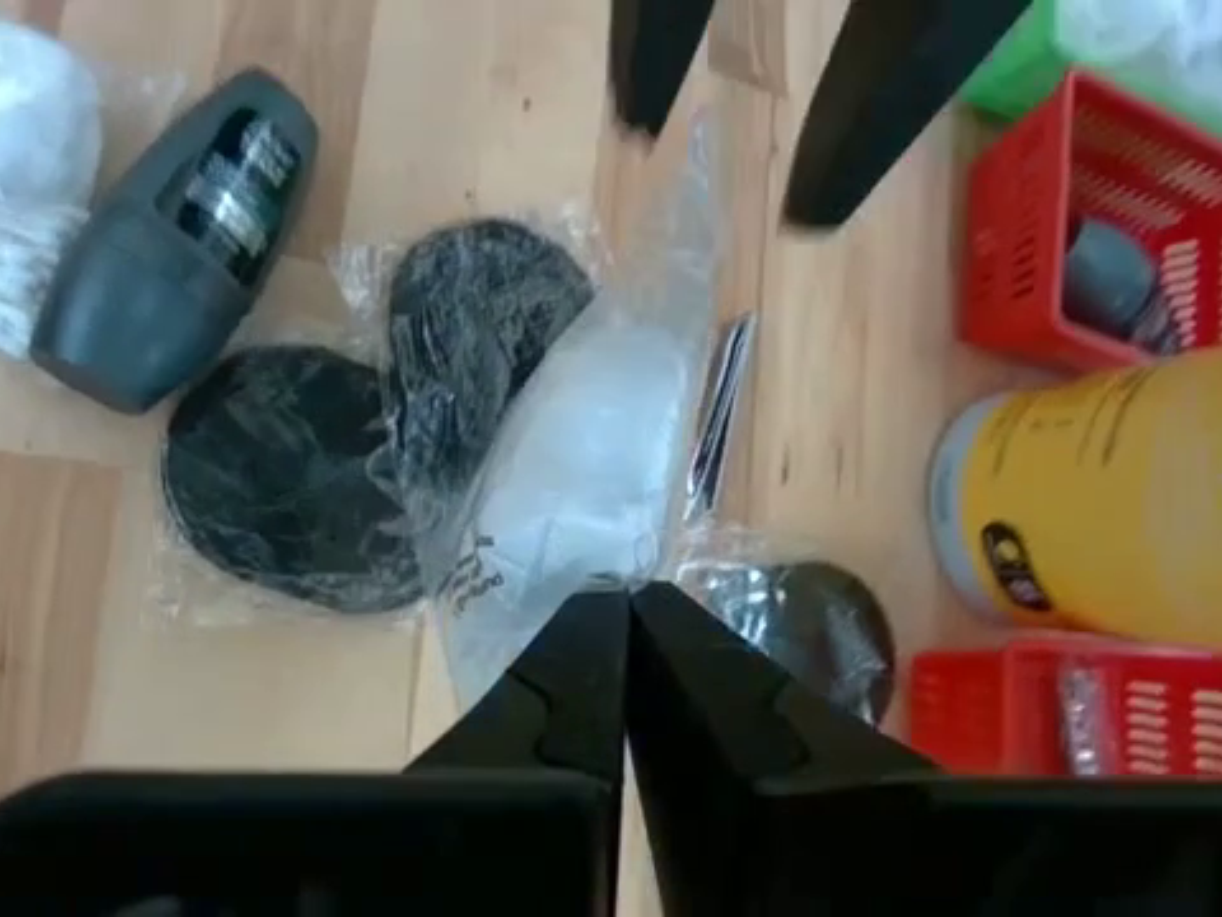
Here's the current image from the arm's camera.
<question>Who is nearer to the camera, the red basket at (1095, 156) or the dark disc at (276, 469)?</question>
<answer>dark disc</answer>
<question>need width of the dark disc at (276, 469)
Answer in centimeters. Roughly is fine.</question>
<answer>6</answer>
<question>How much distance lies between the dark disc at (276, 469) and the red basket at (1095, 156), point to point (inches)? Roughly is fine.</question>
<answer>15</answer>
